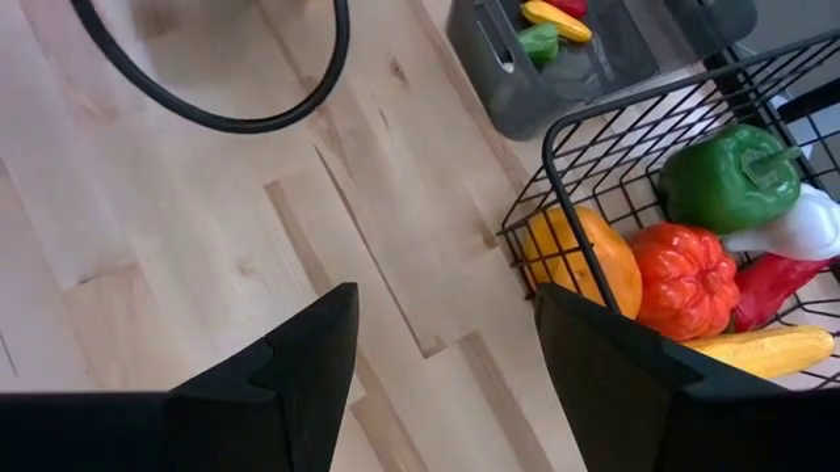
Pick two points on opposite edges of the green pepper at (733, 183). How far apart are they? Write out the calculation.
Actual span ≈ 6.9 cm
Edge pixels: (720, 131), (745, 229)
Apparent span = √((745 − 720)² + (229 − 131)²) = 101 px
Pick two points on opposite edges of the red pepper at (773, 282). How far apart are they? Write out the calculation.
Actual span ≈ 3.3 cm
Edge pixels: (755, 262), (787, 297)
Apparent span = √((787 − 755)² + (297 − 262)²) = 47 px
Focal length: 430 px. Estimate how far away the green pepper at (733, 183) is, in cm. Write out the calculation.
Distance from the camera = focal length × actual span ÷ apparent span = 430 × 6.9 ÷ 101 = 29.4 cm
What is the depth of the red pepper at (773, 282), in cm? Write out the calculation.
Distance from the camera = focal length × actual span ÷ apparent span = 430 × 3.3 ÷ 47 = 30.2 cm
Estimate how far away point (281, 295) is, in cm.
27.7
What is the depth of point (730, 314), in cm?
30.4
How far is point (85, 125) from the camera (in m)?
0.27
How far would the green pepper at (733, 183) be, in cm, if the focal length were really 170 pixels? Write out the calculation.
Distance from the camera = focal length × actual span ÷ apparent span = 170 × 6.9 ÷ 101 = 11.6 cm
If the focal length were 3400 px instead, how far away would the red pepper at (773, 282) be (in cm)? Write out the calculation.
Distance from the camera = focal length × actual span ÷ apparent span = 3400 × 3.3 ÷ 47 = 238.7 cm
